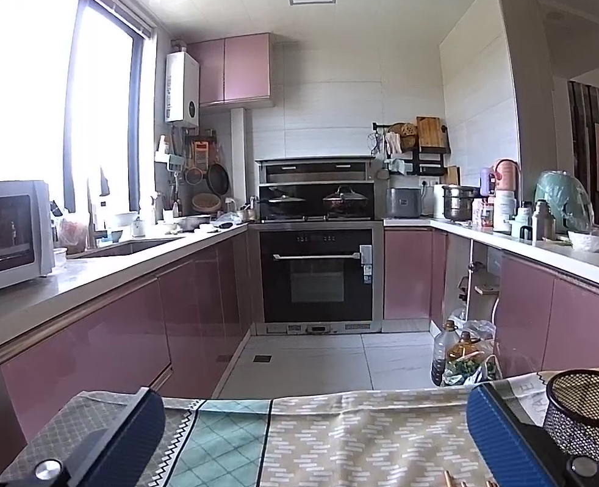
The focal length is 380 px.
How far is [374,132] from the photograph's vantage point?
2.932 m

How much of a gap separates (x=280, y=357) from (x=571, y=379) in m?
2.135

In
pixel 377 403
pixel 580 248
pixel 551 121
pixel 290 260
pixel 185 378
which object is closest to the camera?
pixel 377 403

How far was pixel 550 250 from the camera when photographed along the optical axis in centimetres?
101.6

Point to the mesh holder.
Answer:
(590, 417)

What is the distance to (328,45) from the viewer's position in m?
2.880

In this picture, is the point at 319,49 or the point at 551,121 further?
the point at 319,49

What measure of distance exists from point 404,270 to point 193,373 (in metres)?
1.628

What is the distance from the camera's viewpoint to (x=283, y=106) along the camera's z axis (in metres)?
2.985

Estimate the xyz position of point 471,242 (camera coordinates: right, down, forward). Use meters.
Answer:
(0.867, -0.019, 1.760)

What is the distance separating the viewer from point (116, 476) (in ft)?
0.230

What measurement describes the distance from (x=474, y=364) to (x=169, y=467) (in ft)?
4.584

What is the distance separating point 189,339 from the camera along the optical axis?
4.665ft

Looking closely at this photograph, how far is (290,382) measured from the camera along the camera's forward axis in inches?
75.76

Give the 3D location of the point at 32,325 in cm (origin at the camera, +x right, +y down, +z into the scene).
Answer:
(-50.4, 13.8, 56.0)

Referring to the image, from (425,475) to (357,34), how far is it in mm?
3132

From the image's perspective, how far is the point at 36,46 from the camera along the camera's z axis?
1220 mm

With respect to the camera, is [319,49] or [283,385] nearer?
[283,385]
